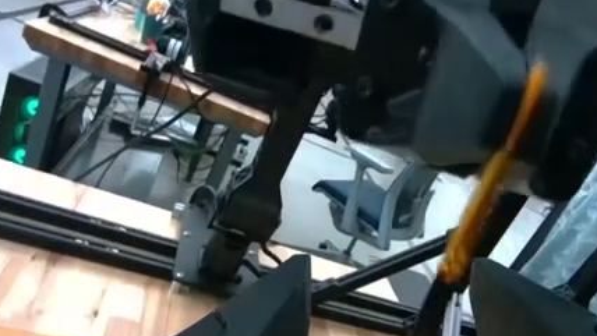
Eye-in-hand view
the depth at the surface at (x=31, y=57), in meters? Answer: about 3.540m
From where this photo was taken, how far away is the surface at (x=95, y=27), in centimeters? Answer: about 168.3cm
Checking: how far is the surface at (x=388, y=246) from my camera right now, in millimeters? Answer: about 1961mm
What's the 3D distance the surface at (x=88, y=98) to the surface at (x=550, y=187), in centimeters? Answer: about 229.6cm
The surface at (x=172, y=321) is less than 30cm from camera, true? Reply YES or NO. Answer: NO
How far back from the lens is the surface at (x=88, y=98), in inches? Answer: about 85.3in
